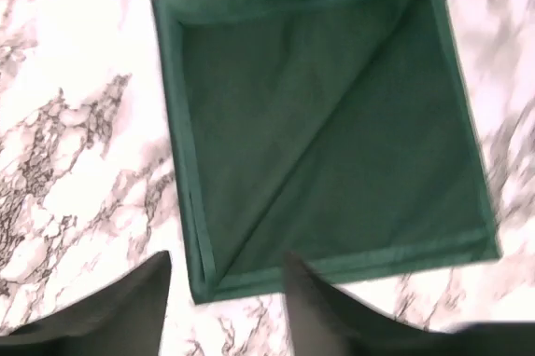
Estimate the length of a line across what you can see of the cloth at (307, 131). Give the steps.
Real span: about 24.0 cm
Edges: (173, 150), (468, 110)
Span in the image = sqrt((468 - 173)^2 + (150 - 110)^2) = 298 px
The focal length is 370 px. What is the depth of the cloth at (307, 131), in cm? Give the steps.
Depth = focal length * real span / span in the image = 370 * 24.0 / 298 = 29.8 cm
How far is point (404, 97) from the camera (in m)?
0.293
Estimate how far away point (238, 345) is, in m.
0.267
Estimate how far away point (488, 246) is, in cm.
27.8
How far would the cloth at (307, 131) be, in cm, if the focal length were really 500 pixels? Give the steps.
Depth = focal length * real span / span in the image = 500 * 24.0 / 298 = 40.3 cm
